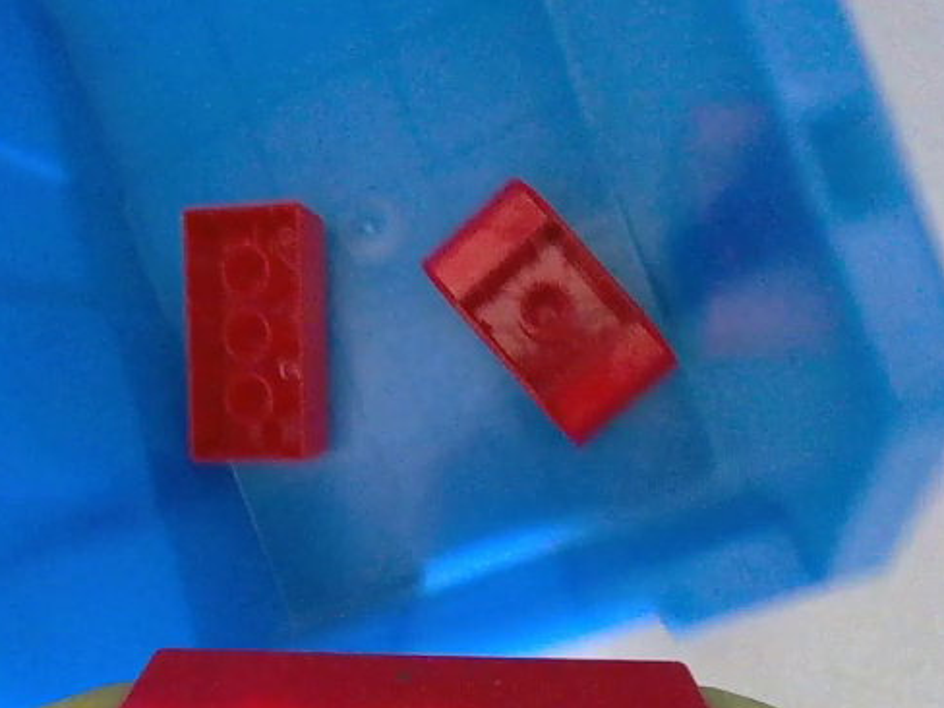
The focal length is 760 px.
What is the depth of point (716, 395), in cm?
18.2
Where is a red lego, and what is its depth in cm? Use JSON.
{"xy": [517, 273], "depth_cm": 18.3}
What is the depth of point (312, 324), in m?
0.197
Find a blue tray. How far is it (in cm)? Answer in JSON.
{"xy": [10, 529], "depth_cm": 13.2}
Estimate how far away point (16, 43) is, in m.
0.196
